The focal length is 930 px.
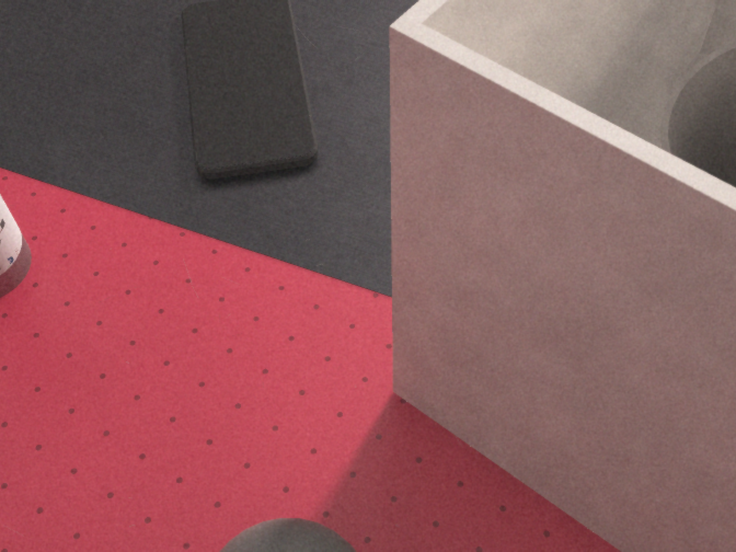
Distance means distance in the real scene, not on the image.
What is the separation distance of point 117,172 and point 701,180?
0.369 m

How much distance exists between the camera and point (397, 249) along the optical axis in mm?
340

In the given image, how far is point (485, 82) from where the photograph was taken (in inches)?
9.67

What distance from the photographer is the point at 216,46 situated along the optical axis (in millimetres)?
561

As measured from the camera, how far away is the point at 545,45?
342 millimetres

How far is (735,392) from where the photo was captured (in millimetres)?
265

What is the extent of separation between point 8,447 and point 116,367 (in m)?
0.059

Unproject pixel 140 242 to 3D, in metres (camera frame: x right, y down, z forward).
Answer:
(-0.119, -0.017, 0.492)

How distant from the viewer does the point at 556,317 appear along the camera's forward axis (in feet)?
0.986

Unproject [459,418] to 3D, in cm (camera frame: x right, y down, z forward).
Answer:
(4.0, 6.3, 40.9)

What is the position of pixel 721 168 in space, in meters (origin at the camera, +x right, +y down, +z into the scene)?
(0.173, -0.053, 0.449)

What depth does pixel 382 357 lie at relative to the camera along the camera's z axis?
44.9cm

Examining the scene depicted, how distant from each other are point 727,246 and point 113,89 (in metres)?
0.418

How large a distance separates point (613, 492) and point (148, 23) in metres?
0.405

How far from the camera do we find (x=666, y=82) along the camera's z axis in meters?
0.529

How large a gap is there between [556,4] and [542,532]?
21.9 cm

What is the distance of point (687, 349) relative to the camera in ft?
0.875
